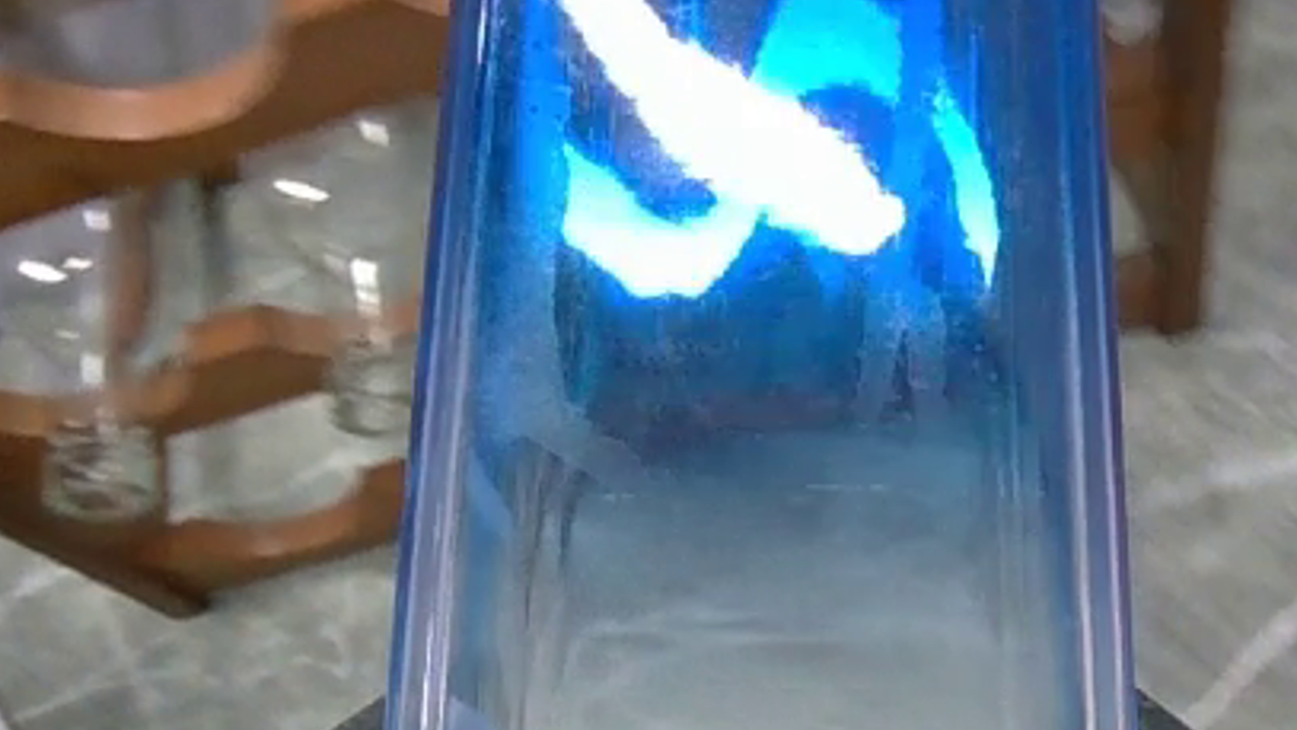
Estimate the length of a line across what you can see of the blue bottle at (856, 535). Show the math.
Real span ~ 5.7 cm
Opposite edges: (406, 535), (1120, 535)
Span in pixels = 1120 - 406 = 714 px
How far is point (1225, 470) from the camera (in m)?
0.509
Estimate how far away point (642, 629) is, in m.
0.107
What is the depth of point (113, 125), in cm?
33.6
